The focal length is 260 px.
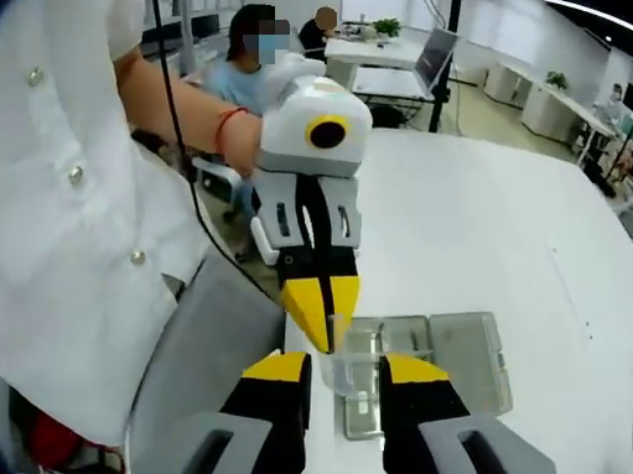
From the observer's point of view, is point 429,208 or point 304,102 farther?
point 429,208

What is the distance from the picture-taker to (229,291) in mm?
297

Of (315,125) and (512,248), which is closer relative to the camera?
(315,125)

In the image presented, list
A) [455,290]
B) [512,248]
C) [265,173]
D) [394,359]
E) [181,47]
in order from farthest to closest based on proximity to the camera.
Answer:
[181,47], [512,248], [455,290], [265,173], [394,359]

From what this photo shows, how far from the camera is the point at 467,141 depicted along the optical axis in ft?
2.372

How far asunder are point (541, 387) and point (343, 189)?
0.439 m

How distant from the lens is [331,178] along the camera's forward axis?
0.658ft

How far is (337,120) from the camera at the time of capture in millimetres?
151

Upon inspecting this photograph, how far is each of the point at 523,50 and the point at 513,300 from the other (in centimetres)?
554.2

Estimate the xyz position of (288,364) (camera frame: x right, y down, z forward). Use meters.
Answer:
(-0.012, 0.050, 0.094)

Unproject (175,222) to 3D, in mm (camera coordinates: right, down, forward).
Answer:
(-137, -14, 227)

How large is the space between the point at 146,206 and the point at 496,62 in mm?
5523

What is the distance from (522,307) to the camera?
350mm

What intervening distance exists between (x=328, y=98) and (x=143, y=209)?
0.172 m

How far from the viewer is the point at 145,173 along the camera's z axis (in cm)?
20.1

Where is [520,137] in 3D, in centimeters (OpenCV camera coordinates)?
(254.1, -128.5, 239.8)

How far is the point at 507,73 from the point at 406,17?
1.945 metres

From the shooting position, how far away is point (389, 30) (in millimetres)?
2263

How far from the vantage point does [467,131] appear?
2.353m

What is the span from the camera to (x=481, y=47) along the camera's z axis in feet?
10.157

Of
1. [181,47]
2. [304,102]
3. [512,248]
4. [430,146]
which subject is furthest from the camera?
[181,47]

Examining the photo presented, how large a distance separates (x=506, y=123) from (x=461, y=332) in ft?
12.298

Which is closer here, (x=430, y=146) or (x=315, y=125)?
(x=315, y=125)
